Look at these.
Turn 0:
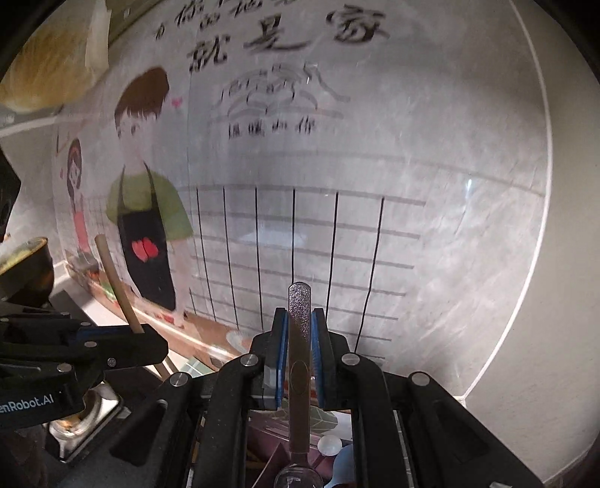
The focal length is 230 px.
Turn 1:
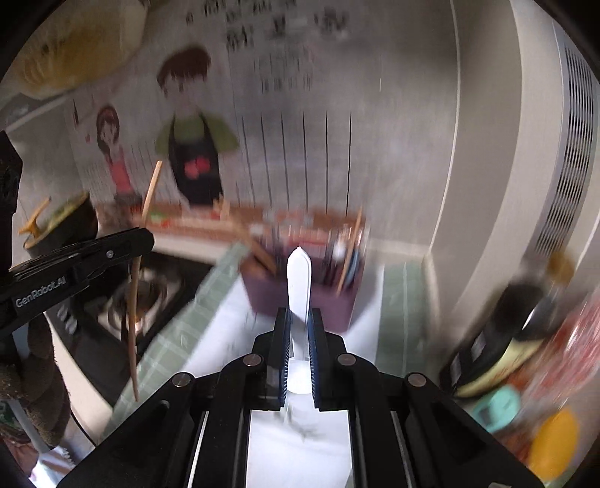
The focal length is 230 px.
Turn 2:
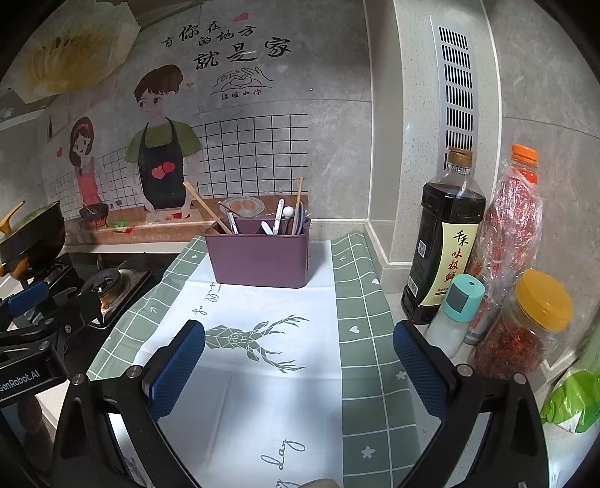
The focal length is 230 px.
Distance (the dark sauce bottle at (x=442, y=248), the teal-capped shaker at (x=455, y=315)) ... 3.4 in
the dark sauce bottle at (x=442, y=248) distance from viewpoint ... 10.0 in
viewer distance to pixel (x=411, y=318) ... 12.8 in
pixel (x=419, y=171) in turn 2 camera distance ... 11.7 in
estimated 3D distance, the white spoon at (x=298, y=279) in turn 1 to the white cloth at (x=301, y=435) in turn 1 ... 10.2 in
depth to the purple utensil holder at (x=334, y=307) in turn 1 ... 12.7 in
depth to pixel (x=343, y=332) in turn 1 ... 14.2 in
